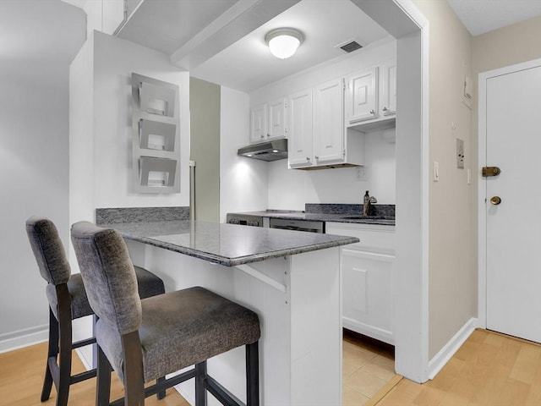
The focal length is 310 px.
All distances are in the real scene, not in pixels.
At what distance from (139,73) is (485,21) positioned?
2.48 m

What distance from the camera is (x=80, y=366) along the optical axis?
197 cm

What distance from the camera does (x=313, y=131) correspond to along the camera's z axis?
3.07m

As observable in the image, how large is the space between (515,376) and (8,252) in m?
3.34

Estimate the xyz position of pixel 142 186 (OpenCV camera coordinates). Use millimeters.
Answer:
(-794, -102, 1924)

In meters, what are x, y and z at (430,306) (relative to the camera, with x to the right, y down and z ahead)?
(0.93, 0.60, 1.81)

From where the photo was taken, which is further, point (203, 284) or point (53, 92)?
point (53, 92)

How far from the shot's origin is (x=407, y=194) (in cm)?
177

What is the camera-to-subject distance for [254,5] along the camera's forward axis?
1451 millimetres

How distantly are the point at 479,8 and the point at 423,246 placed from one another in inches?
67.6

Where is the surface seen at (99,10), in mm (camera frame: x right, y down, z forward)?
(-1188, -1335, 2154)

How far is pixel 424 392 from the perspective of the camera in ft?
5.46

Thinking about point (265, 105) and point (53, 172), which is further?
point (265, 105)

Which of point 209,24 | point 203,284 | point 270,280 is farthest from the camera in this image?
point 209,24

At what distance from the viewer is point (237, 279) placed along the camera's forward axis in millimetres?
1185

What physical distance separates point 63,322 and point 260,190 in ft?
9.10

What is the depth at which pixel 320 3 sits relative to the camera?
6.68 feet

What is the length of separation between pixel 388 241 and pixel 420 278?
1.47 ft

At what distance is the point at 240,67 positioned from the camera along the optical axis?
3059 millimetres

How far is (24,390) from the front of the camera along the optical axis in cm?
172

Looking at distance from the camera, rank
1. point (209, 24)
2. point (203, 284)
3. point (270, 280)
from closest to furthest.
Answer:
point (270, 280) < point (203, 284) < point (209, 24)

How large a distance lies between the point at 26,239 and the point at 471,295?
3.38 metres
